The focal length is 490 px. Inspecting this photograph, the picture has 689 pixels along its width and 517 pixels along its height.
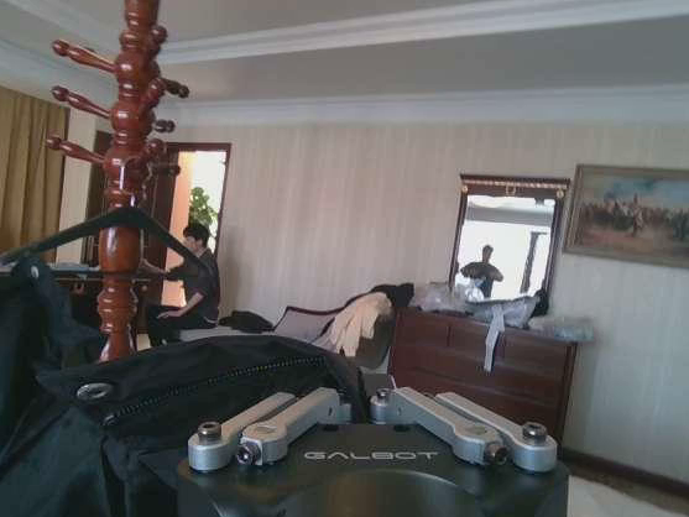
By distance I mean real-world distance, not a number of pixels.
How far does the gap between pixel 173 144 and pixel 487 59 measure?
343.4 cm

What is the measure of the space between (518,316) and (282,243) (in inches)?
89.34

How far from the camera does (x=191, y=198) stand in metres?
5.213

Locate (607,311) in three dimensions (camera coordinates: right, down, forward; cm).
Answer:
(175.7, 35.2, 325.5)

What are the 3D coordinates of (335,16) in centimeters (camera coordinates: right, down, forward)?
(-5.6, -151.0, 304.5)

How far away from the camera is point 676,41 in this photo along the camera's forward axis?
2571 millimetres

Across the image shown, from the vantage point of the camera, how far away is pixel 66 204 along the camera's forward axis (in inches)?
189.58

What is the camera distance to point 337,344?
3.275m

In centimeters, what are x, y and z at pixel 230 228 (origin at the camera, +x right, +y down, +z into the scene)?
(-114.0, -30.3, 483.0)

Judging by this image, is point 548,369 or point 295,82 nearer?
point 548,369

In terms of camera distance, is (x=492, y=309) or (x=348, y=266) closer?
(x=492, y=309)

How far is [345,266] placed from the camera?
13.760ft

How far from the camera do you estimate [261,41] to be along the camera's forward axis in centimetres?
341.9

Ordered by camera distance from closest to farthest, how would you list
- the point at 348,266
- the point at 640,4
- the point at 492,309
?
the point at 640,4 → the point at 492,309 → the point at 348,266

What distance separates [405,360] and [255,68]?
8.158 feet

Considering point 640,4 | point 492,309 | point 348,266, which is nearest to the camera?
point 640,4

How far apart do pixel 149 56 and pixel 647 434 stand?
11.624 feet

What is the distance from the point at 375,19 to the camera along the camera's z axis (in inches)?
117.95

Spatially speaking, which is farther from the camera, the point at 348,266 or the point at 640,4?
the point at 348,266

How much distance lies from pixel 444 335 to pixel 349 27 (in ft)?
6.867

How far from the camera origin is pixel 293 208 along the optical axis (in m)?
4.480

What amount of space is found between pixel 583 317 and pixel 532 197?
2.940 feet

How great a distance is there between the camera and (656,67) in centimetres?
289.8
